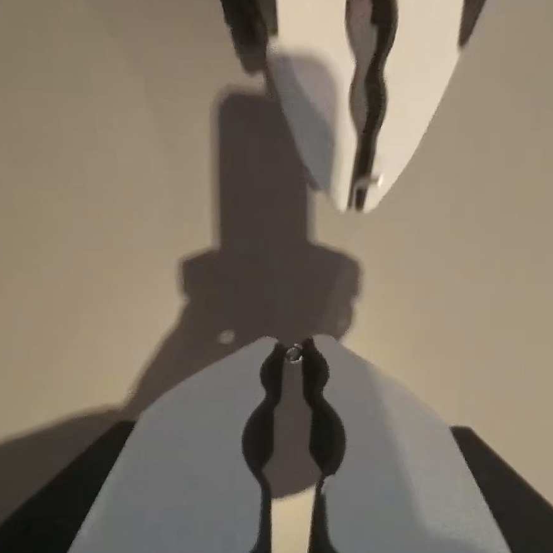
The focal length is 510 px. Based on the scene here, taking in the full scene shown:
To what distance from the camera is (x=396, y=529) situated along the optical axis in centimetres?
6.8

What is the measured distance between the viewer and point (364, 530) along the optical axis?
68mm

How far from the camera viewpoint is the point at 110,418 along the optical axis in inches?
11.07

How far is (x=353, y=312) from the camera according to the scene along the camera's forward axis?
11.40 inches

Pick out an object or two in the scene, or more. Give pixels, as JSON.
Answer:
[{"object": "small nut", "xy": [293, 353]}]

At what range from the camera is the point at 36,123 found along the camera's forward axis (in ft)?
0.965

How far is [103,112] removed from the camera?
0.969 feet

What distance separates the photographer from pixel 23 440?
279 mm

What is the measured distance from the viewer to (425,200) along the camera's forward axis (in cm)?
29.6
